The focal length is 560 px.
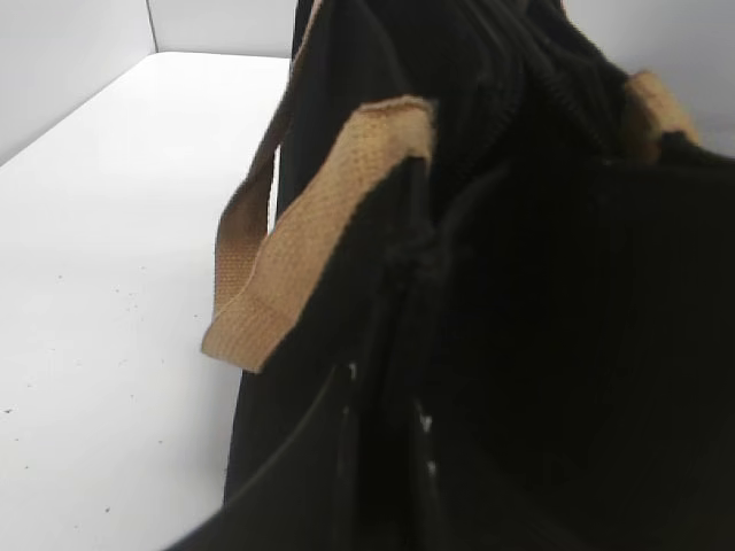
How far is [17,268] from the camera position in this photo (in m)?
0.385

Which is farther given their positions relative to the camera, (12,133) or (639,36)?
(639,36)

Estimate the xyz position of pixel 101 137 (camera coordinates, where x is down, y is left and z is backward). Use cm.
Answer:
(-11.7, 26.0, -55.7)

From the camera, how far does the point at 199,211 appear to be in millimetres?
447

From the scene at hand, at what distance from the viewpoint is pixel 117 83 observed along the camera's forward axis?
675 millimetres

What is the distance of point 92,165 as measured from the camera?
508 millimetres

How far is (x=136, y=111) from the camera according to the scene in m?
0.607

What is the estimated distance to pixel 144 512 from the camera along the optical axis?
0.811 ft

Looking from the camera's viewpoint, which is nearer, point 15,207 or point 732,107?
point 15,207

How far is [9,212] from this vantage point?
44.2 centimetres

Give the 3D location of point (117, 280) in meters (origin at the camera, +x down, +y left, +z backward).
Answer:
(0.016, 0.165, -0.376)

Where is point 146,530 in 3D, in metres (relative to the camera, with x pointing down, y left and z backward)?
(0.115, 0.093, -0.240)

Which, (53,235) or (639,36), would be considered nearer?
(53,235)

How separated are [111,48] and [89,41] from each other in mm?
48

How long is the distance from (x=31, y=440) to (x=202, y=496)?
0.304 feet

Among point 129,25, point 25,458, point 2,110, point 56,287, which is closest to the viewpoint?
point 25,458

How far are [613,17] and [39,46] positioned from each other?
0.672m

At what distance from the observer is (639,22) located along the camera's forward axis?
0.740m

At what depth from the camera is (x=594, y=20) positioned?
74.4cm

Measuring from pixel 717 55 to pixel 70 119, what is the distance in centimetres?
78.1

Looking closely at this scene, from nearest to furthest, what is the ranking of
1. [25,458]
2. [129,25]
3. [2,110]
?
[25,458]
[2,110]
[129,25]

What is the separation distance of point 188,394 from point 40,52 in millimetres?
428

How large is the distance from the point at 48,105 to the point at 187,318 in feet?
1.165
